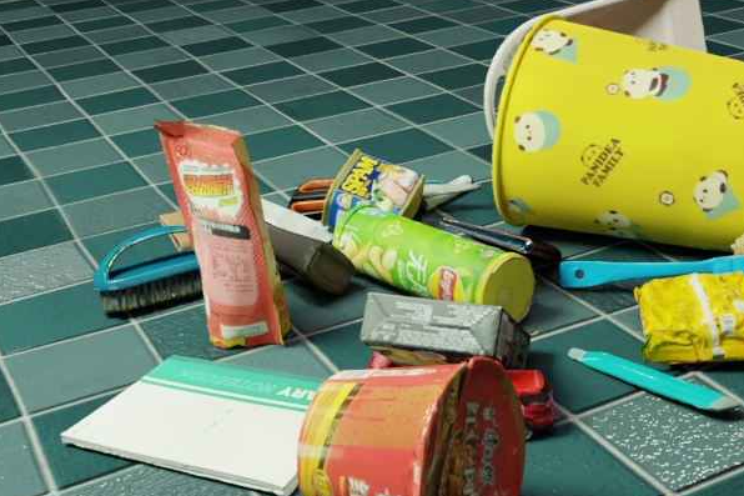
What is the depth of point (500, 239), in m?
1.113
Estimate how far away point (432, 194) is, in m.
1.294
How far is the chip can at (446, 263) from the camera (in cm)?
110.3
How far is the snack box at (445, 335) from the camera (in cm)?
94.3
